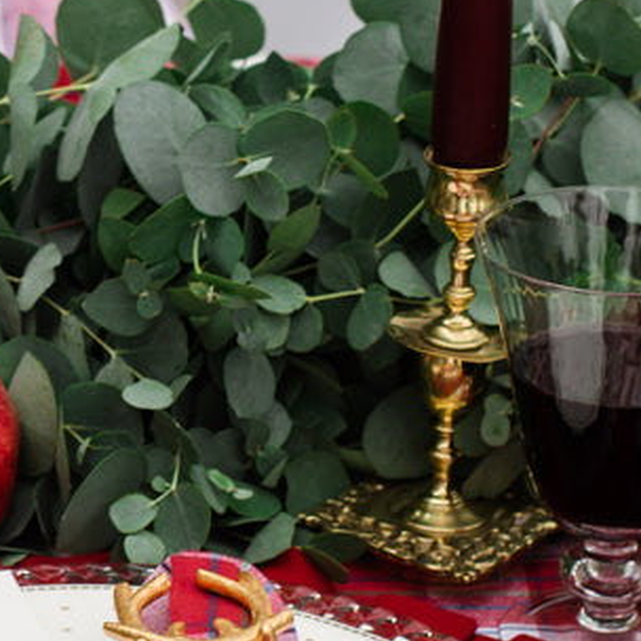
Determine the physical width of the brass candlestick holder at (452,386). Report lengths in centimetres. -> 7.6 centimetres
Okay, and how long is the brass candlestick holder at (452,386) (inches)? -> 5.2 inches
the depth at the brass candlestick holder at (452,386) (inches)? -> 44.2 inches
